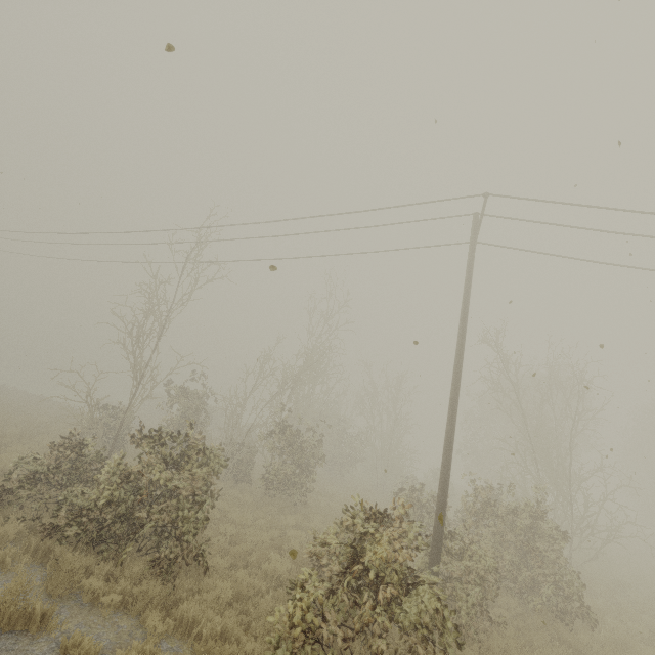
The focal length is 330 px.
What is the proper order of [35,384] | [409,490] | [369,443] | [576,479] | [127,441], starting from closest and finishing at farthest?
[409,490] → [576,479] → [127,441] → [369,443] → [35,384]

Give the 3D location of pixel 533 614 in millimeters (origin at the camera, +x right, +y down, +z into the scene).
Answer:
(6582, 9163, 10453)

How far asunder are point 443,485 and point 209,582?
6.27m

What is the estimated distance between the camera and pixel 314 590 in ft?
17.7

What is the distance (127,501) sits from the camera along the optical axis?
8469 mm

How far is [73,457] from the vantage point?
9.27 meters

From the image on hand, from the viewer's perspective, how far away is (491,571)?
330 inches

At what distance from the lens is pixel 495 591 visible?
27.1ft

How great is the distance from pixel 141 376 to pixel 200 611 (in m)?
10.3

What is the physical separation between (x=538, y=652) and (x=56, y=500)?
1343 centimetres

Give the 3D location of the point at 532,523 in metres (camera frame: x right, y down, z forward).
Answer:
(7.03, 6.72, 11.23)

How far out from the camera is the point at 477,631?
8102mm

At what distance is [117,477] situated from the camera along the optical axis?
26.4ft

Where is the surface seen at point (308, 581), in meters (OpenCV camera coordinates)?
(-0.35, 4.74, 6.10)

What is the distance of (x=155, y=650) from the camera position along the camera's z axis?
5.40m

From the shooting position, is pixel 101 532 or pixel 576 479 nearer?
pixel 101 532

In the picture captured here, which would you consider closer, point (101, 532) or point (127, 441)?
point (101, 532)

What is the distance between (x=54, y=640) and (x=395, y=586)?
18.6 feet

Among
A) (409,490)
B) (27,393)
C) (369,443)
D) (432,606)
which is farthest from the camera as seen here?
(27,393)

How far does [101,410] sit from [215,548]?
503 inches

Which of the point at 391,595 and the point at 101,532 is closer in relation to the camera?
the point at 391,595

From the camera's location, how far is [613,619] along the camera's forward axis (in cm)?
1126

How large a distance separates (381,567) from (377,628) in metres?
1.04
